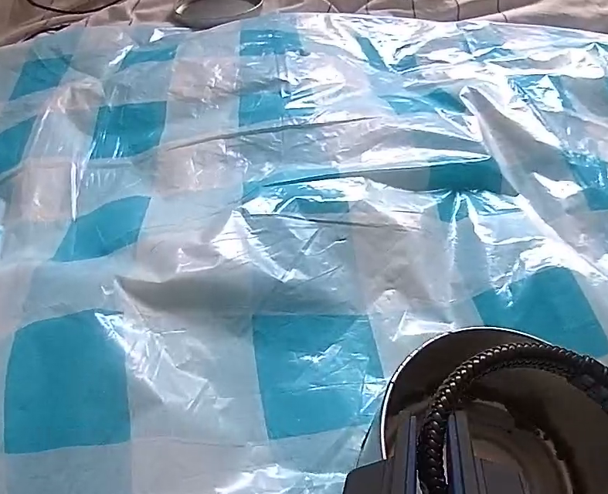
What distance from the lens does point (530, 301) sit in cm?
22.2

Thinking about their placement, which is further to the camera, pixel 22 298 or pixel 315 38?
pixel 315 38

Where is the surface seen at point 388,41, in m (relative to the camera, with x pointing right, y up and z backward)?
(0.074, 0.209, -0.445)

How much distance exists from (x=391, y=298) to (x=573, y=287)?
97mm

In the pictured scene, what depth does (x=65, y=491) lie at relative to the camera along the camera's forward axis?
0.141 m

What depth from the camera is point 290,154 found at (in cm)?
29.7

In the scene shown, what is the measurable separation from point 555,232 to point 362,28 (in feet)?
1.004

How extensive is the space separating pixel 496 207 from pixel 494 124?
8.9 cm

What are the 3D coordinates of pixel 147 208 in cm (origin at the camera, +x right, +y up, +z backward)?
(-9.3, 2.4, -27.0)

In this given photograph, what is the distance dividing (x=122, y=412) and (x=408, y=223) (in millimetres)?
176

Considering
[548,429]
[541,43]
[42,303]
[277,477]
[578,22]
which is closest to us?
[548,429]

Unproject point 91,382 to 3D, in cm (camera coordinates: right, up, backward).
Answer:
(-8.6, -4.9, -17.0)

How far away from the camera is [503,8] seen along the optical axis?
1.664ft

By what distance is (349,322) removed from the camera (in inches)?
8.65

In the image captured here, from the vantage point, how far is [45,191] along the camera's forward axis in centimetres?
28.6

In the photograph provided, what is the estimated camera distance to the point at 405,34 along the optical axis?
457 millimetres

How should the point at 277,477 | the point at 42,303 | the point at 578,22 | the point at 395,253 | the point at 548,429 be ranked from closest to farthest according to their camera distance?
the point at 548,429
the point at 277,477
the point at 42,303
the point at 395,253
the point at 578,22

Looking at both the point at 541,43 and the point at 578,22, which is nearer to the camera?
the point at 541,43

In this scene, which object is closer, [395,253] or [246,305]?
[246,305]

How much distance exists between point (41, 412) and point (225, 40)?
357mm

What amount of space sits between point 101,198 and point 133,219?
4.5cm

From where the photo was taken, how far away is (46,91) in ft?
1.199

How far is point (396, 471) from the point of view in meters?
0.088
